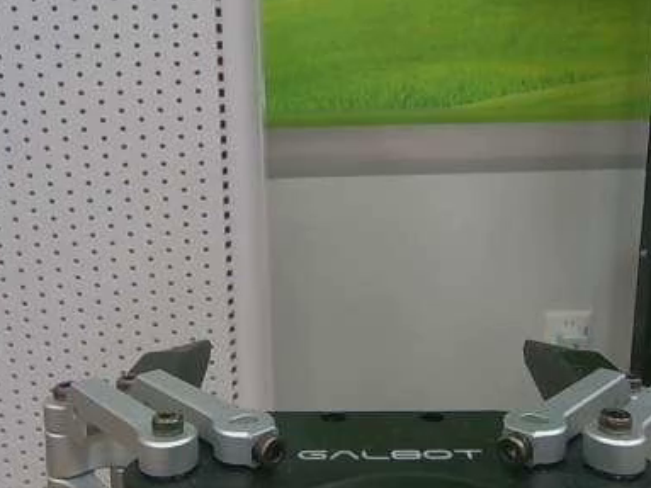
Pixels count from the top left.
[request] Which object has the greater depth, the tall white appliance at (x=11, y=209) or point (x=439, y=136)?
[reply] The more distant is point (x=439, y=136).
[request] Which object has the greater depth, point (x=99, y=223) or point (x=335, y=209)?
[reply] The more distant is point (x=335, y=209).
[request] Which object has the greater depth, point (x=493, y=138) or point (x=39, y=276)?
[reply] The more distant is point (x=493, y=138).
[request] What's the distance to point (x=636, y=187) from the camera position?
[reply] It's roughly 113.5cm from the lens.
